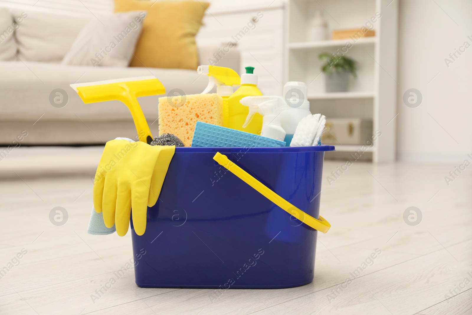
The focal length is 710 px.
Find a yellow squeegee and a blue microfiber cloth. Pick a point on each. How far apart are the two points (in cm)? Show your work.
Yellow squeegee: at (124, 96), depth ≈ 136.0 cm
Blue microfiber cloth: at (228, 137), depth ≈ 122.7 cm
Gap in the image plane ≈ 21.7 cm
Depth gap = 136.0 - 122.7 = 13.3 cm
Total distance = sqrt(gap in the image plane^2 + depth gap^2) = sqrt(21.7^2 + 13.3^2) = 25.5 cm
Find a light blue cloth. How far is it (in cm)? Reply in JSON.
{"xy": [99, 217], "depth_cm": 128.9}
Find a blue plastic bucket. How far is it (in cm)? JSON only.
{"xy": [232, 222], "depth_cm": 122.9}
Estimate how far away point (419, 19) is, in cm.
435.7
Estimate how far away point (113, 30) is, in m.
3.374
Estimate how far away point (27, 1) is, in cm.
472.1
